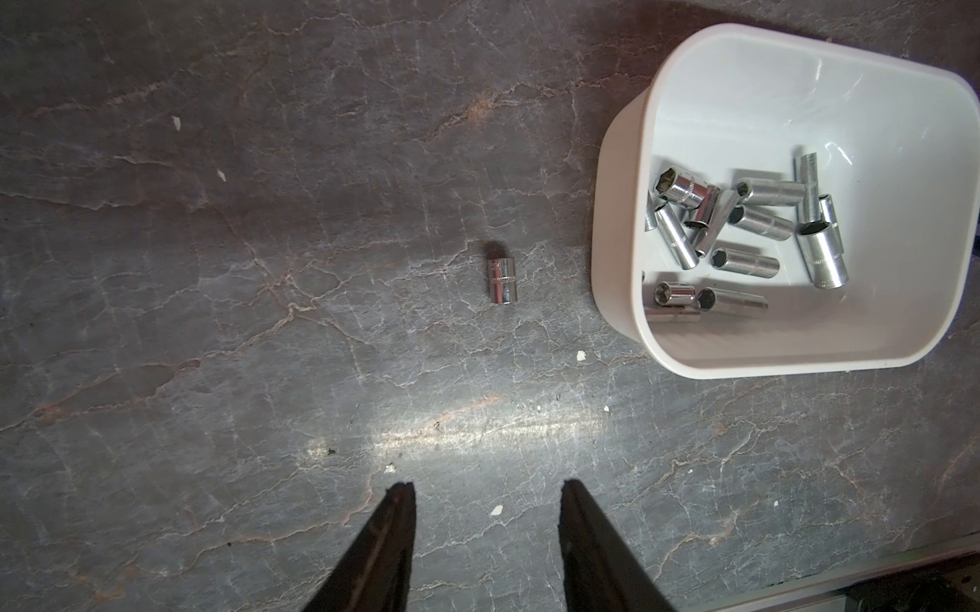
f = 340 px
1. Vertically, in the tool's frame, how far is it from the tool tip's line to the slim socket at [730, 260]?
You need 4mm up.
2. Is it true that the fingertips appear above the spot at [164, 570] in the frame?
Yes.
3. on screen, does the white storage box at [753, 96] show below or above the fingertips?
In the image, the white storage box at [753, 96] is above the fingertips.
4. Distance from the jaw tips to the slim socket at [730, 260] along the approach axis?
168mm from the fingertips.
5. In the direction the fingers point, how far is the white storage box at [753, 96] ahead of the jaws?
186mm along the approach axis.
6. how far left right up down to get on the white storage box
Roughly 169mm to the right and 100mm up.
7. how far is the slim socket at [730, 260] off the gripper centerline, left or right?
Just about 173mm to the right.
